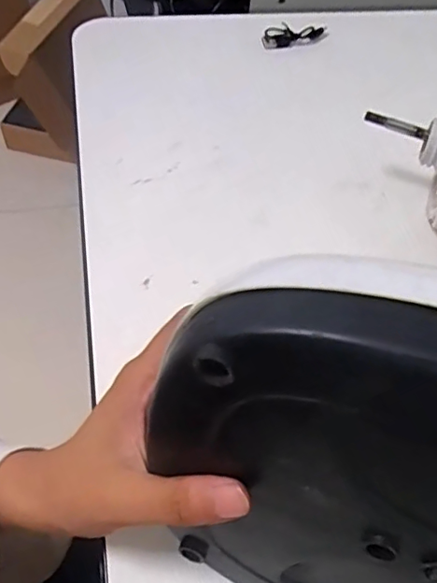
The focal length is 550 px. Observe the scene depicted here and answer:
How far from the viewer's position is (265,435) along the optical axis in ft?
0.567

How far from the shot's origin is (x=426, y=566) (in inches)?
7.19

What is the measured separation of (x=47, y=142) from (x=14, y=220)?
25.6 centimetres

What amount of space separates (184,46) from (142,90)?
0.289 feet

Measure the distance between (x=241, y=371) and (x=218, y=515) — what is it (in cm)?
7.2

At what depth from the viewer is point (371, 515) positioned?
0.597 ft

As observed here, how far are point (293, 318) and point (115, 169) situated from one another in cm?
31.6

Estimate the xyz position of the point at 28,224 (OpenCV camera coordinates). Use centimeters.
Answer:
(-44.7, -15.7, 129.5)

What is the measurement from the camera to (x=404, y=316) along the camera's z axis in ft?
0.458

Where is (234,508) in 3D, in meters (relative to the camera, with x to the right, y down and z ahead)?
(0.006, 0.077, 0.193)

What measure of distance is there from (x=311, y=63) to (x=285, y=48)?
3.1 centimetres

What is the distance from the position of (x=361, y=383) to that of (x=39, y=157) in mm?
1452

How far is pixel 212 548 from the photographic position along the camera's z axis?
24.1 centimetres

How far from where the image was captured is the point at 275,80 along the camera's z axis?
0.519 m

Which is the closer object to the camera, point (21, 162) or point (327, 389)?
point (327, 389)

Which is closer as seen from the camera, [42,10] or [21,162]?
[42,10]

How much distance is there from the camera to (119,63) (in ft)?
1.665

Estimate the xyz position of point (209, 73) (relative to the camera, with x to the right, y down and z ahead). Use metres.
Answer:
(-0.008, -0.205, 0.521)

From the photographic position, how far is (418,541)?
179 millimetres

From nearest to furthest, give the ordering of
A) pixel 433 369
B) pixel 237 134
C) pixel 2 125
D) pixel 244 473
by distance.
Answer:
1. pixel 433 369
2. pixel 244 473
3. pixel 237 134
4. pixel 2 125

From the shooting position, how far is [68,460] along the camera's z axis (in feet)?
0.791

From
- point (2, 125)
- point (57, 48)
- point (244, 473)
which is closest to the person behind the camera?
point (244, 473)

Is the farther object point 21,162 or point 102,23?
point 21,162
